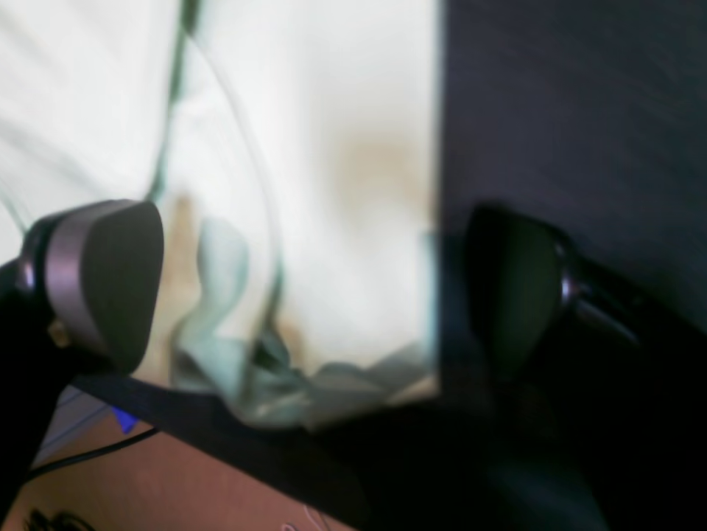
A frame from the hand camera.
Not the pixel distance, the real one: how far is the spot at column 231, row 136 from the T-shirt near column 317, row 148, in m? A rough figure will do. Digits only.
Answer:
0.03
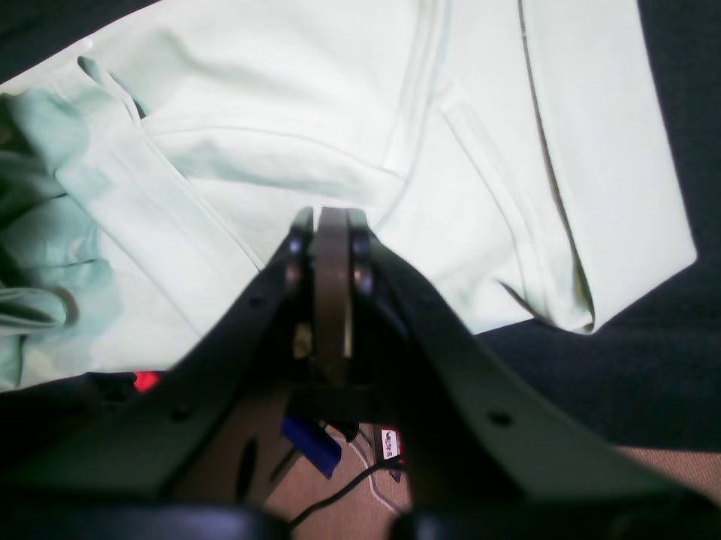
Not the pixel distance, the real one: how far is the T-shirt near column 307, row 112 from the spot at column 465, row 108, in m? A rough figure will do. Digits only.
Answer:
0.07
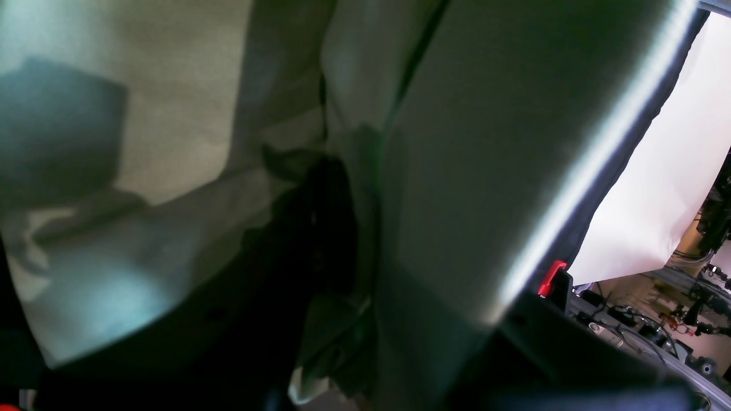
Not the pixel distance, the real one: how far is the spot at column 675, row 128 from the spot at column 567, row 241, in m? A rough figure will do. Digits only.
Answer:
0.28
